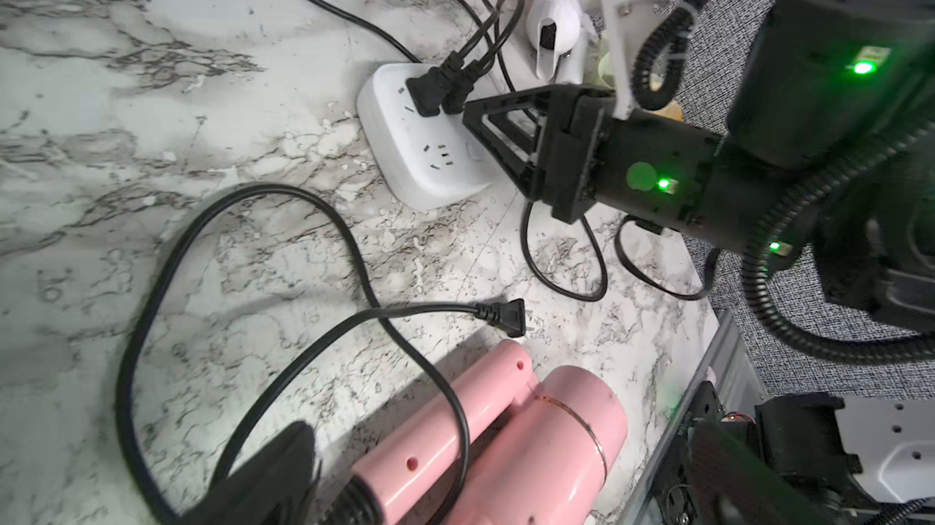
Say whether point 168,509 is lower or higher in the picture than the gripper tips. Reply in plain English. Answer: Point 168,509 is lower in the picture.
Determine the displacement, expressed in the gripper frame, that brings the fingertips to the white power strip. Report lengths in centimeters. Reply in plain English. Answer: 4.0 centimetres left, 0.3 centimetres up and 18.8 centimetres forward to reach the white power strip.
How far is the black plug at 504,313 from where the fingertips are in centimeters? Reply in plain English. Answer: I'd put it at 19.0 centimetres.
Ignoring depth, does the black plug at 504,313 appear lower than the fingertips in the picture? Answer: No.
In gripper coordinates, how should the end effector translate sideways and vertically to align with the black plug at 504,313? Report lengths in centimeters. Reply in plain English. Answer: The alignment correction needed for the black plug at 504,313 in the gripper's frame is 0.7 centimetres right and 9.7 centimetres down.
